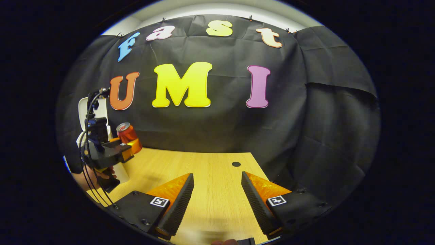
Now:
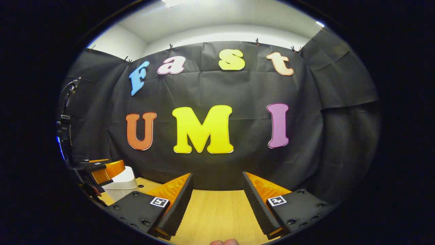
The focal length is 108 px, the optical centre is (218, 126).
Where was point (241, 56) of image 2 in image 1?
[230, 26]
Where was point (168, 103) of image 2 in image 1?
[151, 63]
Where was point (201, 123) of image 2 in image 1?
[180, 77]
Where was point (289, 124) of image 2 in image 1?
[269, 88]
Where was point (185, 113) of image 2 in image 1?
[166, 69]
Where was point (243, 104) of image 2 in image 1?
[225, 63]
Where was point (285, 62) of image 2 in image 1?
[275, 37]
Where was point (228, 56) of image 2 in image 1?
[217, 25]
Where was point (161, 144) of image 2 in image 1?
[141, 101]
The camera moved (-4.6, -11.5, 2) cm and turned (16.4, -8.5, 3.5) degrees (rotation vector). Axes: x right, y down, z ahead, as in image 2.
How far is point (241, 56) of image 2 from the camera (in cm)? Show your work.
Match in image 1: (230, 26)
Lens distortion: too large to triangulate
Estimated depth ≈ 67.1 cm
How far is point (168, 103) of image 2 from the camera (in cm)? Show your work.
Match in image 1: (151, 63)
Lens distortion: too large to triangulate
Estimated depth ≈ 65.2 cm
